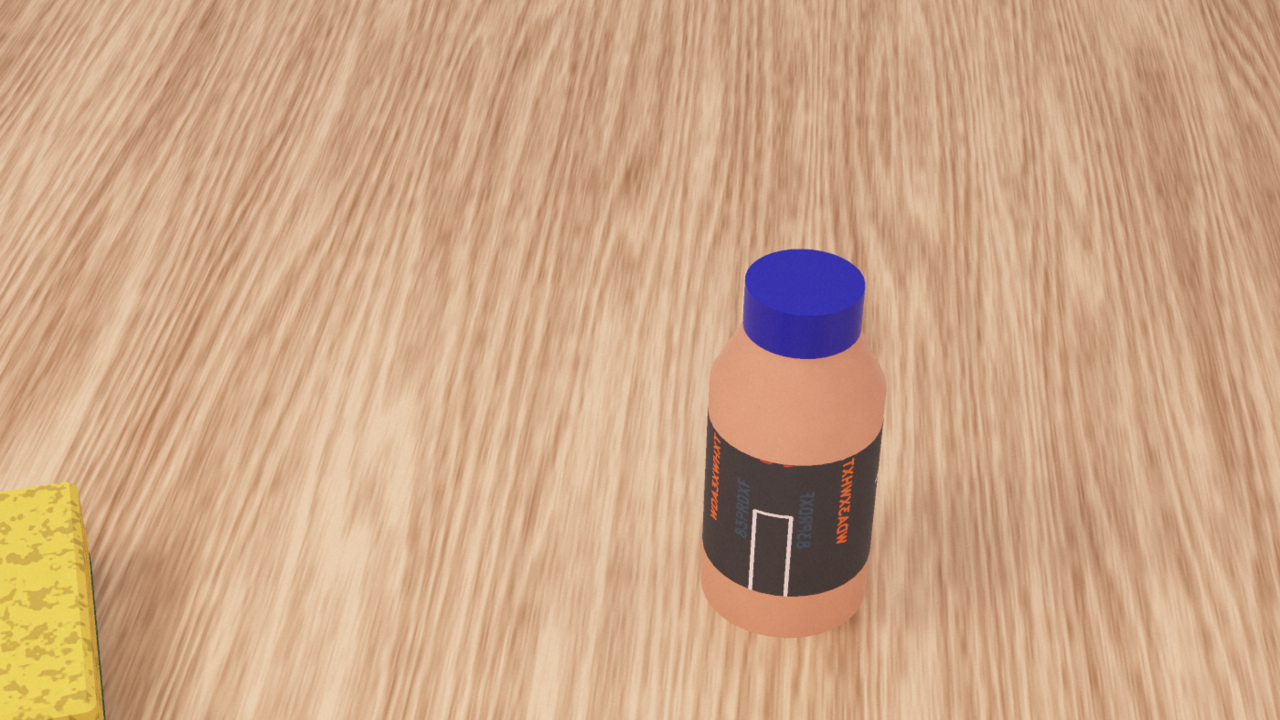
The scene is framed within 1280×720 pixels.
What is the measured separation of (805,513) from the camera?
541mm

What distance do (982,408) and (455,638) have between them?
0.19 m

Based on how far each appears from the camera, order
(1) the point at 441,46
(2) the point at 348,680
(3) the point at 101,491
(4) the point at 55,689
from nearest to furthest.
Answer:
1. (4) the point at 55,689
2. (2) the point at 348,680
3. (3) the point at 101,491
4. (1) the point at 441,46

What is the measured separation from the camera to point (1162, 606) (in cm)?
57.9

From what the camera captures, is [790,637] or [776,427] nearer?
[776,427]

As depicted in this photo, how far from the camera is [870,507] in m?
0.56

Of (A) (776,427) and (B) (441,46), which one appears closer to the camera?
(A) (776,427)

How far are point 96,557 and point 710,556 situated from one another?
171 mm

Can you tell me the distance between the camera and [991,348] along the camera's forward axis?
676mm

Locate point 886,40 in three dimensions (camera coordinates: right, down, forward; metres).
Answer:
(0.099, -0.128, 0.847)

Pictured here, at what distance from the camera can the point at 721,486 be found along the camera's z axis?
548 mm

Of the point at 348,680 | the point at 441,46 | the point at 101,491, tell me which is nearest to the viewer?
the point at 348,680

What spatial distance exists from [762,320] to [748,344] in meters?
0.01

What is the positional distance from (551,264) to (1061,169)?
0.638 ft

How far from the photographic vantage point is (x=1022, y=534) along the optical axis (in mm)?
602

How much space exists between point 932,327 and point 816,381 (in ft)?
0.56

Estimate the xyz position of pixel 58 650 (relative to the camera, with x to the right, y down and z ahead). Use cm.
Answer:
(-14.2, 7.1, 51.5)

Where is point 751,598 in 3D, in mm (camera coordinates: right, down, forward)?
(29, 63, 561)

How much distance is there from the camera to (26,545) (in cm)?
54.6

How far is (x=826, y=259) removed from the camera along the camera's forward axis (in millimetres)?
534

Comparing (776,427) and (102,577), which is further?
(102,577)

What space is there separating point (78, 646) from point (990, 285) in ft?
1.08

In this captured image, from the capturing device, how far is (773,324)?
0.52 meters
